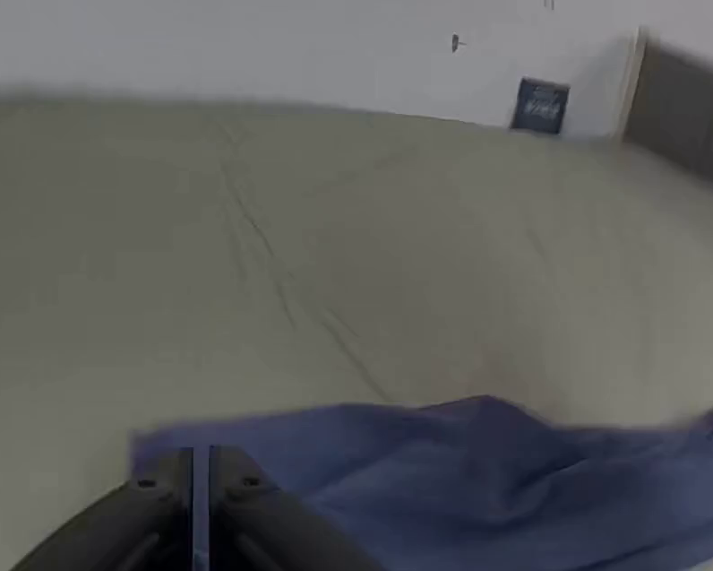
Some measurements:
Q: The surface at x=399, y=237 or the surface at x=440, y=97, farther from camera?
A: surface at x=440, y=97
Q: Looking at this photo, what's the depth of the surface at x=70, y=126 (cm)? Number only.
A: 63.8
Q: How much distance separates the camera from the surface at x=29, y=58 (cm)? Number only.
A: 95.4
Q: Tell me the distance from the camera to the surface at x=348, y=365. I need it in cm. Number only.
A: 40.4
